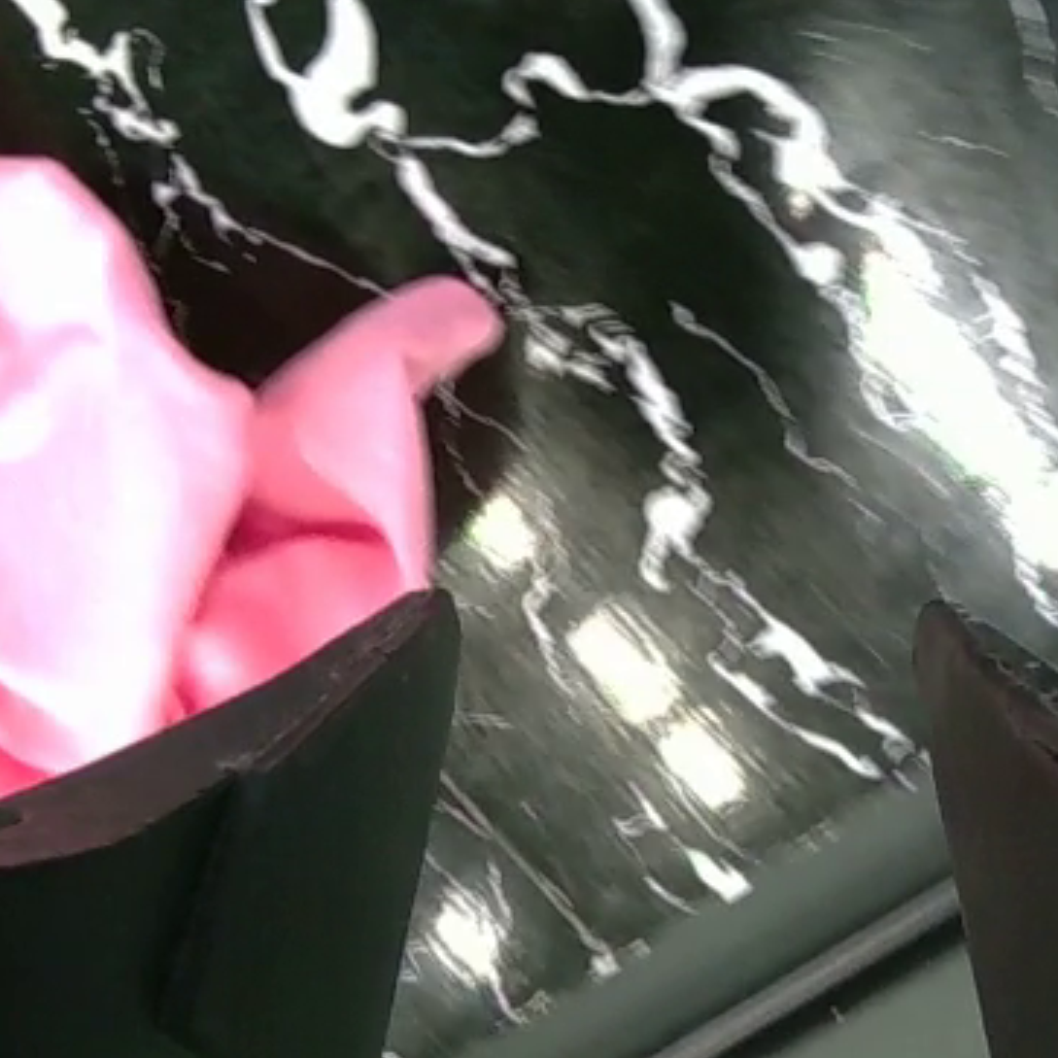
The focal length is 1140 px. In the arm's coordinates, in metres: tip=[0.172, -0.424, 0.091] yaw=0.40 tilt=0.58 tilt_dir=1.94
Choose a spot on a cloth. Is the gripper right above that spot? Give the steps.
Cloth: at (51, 534)
Spot straight below the gripper: (683, 473)
Error right in the picture ≈ -0.106 m
Error up in the picture ≈ -0.002 m
Picture right, in the arm's axes = (cos(yaw), sin(yaw)) = (cos(0.40), sin(0.40)) = (0.921, 0.389)
Picture up, in the arm's axes = (-sin(yaw), cos(yaw)) = (-0.389, 0.921)
Move = error right * picture right + error up * picture up = -0.106 * (0.921, 0.389) + (-0.002) * (-0.389, 0.921) = (-0.097, -0.043) m
Target = tip + move = (0.172, -0.424) + (-0.097, -0.043) = (0.075, -0.467) m
Length of the move = sqrt((-0.097)^2 + (-0.043)^2) = 0.106 m
Lined up (within 0.02 m)? 0.106 >= 0.02, so no
